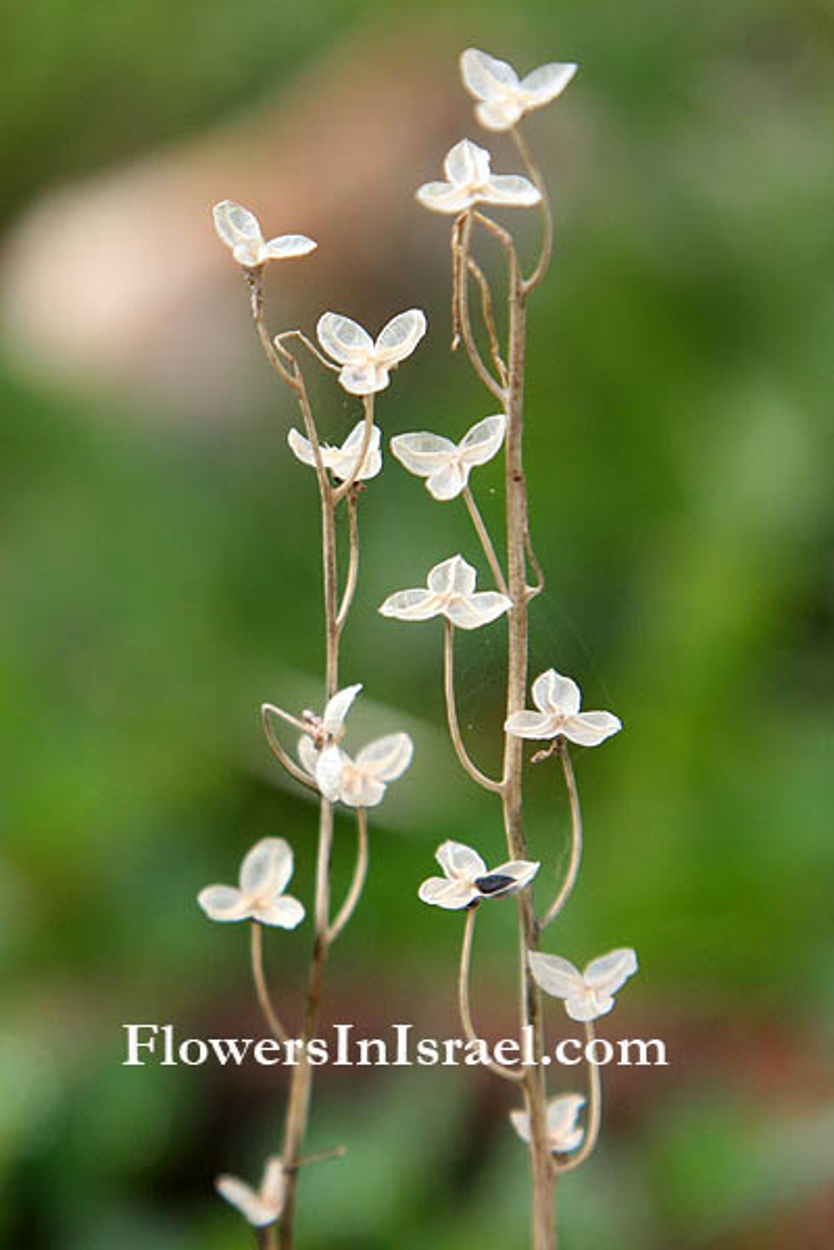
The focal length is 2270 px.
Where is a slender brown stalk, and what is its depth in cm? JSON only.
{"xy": [324, 805], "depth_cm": 15.9}
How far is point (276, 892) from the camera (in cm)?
16.4
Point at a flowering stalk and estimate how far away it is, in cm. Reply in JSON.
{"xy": [317, 734], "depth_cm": 15.5}
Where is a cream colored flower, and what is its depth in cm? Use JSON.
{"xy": [449, 598], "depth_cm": 15.6}
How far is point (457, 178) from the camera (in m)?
0.147
